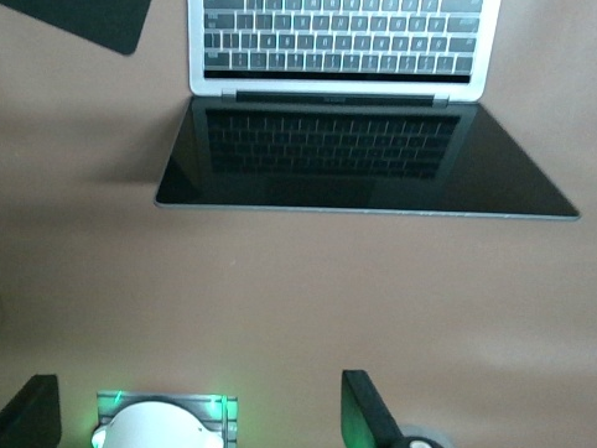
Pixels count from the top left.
What's the forward offset of the laptop located at (343,16) from the fingertips along the tool axis? Measure in centimetres. Leave out the unit.
32.6
What lateral offset separates the laptop located at (343,16) from the gripper's fingertips? Measure in centimetres. Leave out the unit. Count right as positive.
+11.9
Up-down offset from the TCP line to the laptop located at (343,16), per the wrist camera? Measure in centimetres. Leave out the unit. Positive means up.
+21.7
